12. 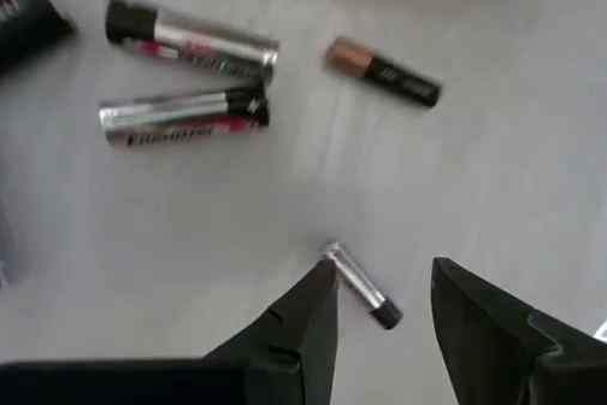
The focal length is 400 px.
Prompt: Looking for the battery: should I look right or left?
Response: left

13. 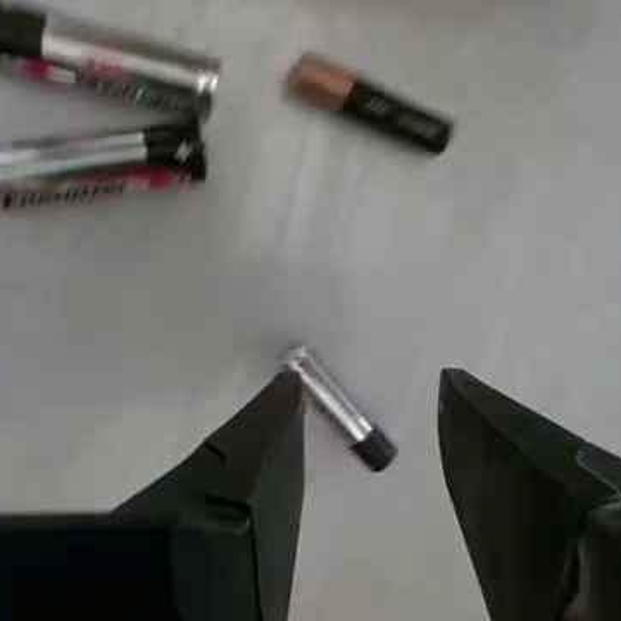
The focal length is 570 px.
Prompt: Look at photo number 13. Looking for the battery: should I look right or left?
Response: left

